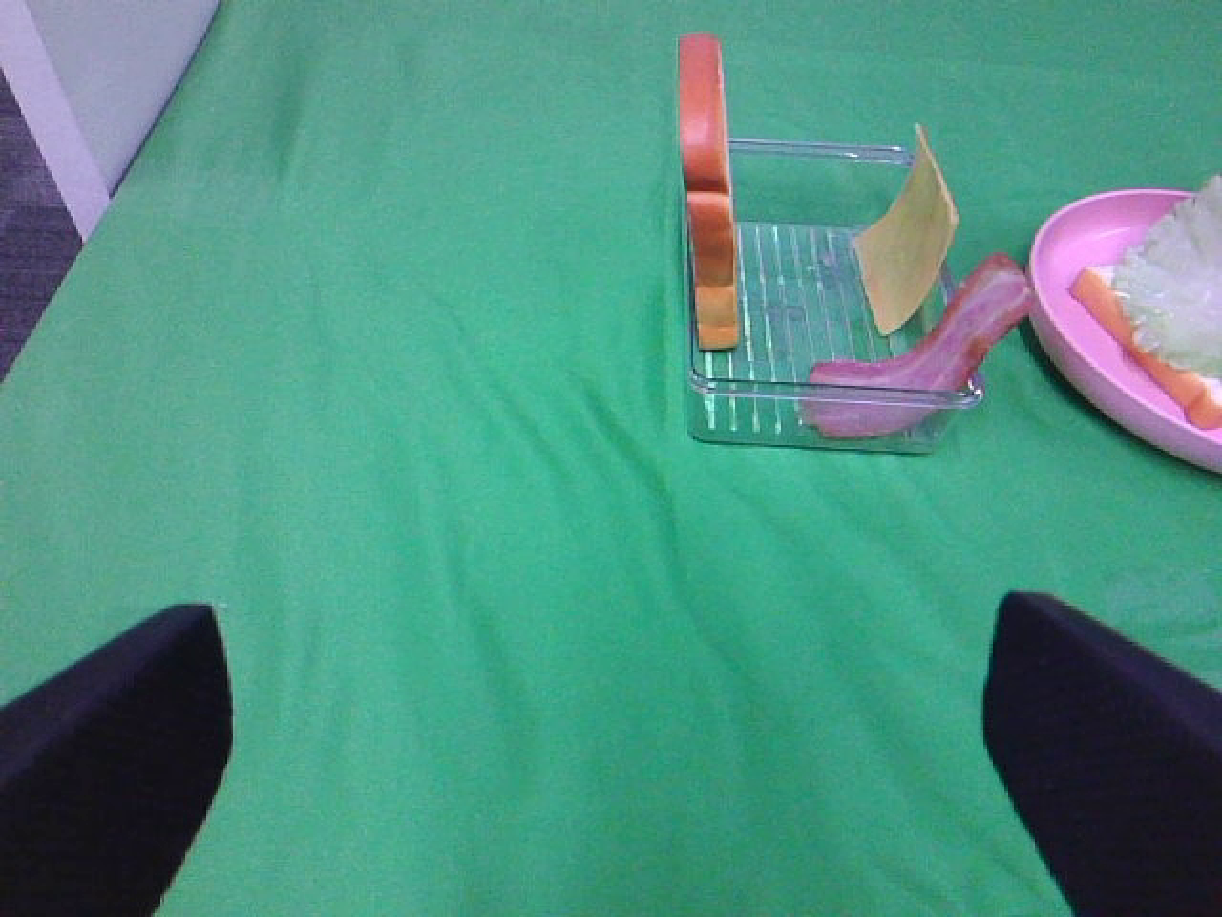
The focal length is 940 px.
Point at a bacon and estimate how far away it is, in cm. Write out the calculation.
Pixel: (995, 297)
Endpoints: (816, 425), (1031, 290)
Size in the image = √((1031 - 816)² + (425 - 290)²) = 254 px
True size ≈ 11.1 cm
Depth = focal length × true size / size in the image = 940 × 11.1 / 254 = 41.1 cm
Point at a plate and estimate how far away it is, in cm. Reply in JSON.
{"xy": [1089, 234], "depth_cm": 55.9}
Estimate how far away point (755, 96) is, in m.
0.667
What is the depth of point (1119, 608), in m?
0.416
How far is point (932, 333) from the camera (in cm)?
46.8
